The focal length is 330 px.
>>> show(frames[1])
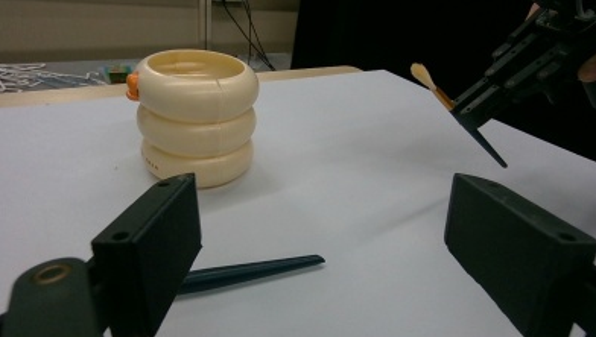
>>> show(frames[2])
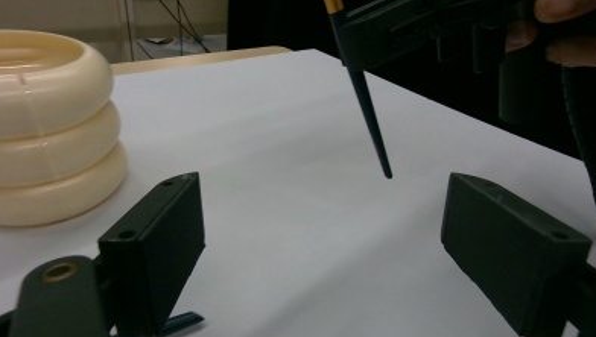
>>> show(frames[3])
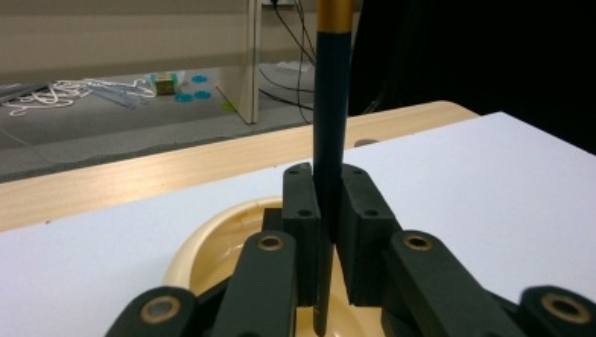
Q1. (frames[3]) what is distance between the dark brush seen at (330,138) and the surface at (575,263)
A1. 30.3 cm

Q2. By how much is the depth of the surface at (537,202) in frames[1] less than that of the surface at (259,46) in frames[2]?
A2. 109.5 cm

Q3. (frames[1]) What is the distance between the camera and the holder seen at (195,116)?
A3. 24.9 cm

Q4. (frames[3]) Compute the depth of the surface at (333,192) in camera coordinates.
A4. 9.8 cm

